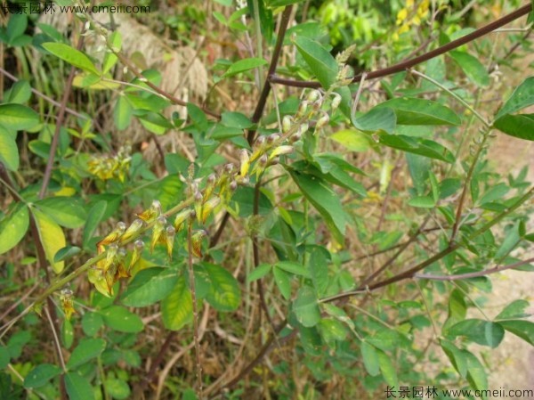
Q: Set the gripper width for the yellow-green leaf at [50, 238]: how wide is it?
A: 1.9 cm
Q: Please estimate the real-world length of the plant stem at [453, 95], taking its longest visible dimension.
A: 6.3 cm
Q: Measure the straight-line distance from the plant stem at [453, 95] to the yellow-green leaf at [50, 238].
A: 34.1 cm
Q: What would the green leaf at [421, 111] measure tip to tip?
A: 5.2 cm
